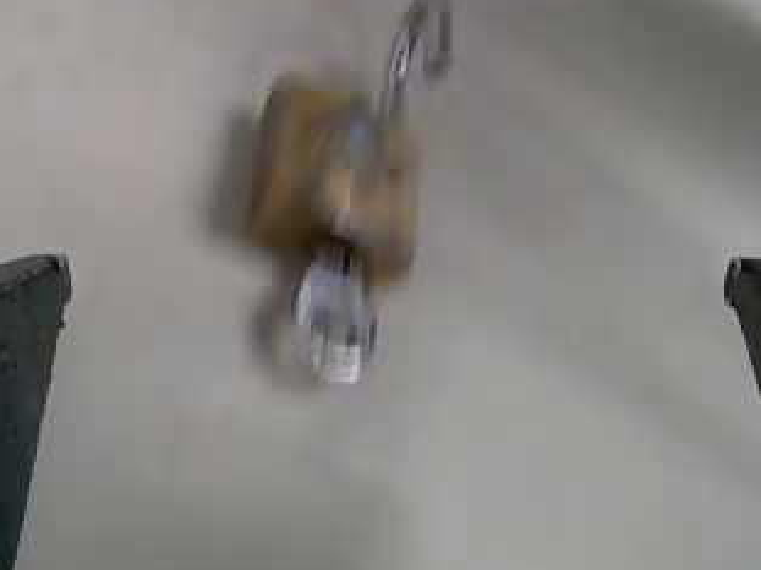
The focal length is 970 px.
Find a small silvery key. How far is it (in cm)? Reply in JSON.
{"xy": [324, 316], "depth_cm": 11.5}
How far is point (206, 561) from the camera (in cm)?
9.4
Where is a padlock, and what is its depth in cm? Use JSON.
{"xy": [334, 172], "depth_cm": 12.0}
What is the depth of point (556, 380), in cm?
13.3
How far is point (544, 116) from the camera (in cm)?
17.0
